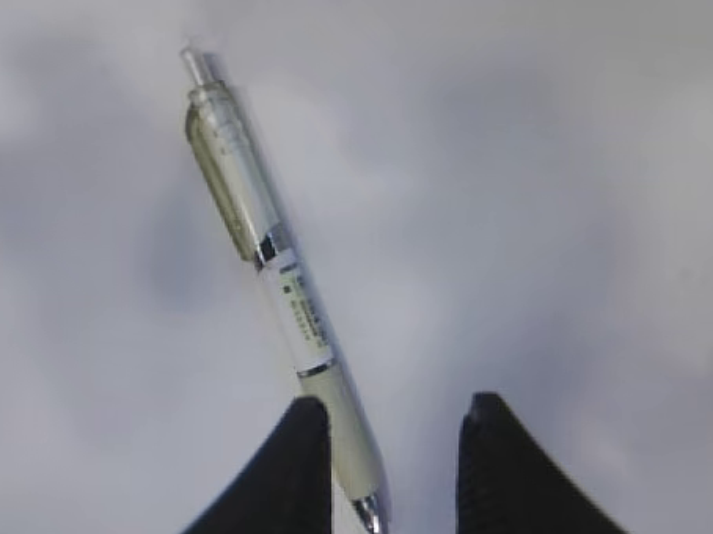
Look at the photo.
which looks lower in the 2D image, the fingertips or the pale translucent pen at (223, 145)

The fingertips are lower in the 2D image.

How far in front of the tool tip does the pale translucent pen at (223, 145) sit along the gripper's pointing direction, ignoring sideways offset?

Around 11.3 cm forward.

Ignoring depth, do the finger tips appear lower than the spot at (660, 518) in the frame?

No.

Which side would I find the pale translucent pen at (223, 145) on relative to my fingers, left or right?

That's left.

